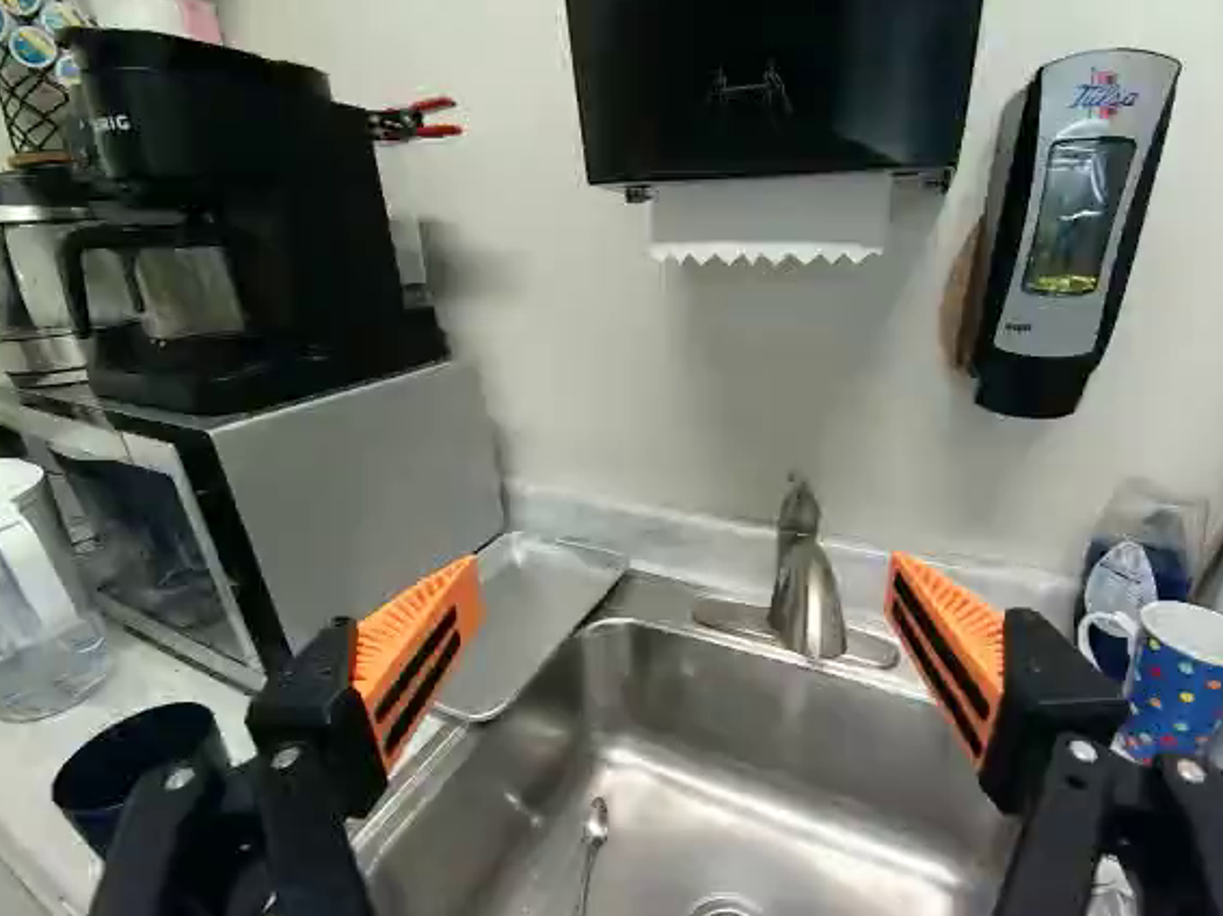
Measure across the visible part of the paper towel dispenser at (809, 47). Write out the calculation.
Actual size ≈ 28.8 cm
Edges: (573, 47), (975, 47)
Apparent size = 975 − 573 = 402 px
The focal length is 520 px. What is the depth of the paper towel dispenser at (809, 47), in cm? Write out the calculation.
Depth = focal length × actual size ÷ apparent size = 520 × 28.8 ÷ 402 = 37.3 cm
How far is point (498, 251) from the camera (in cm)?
74.9
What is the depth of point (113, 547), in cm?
59.5
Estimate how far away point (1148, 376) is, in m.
0.507
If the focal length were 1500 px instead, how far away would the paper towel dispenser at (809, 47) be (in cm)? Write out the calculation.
Depth = focal length × actual size ÷ apparent size = 1500 × 28.8 ÷ 402 = 107.5 cm
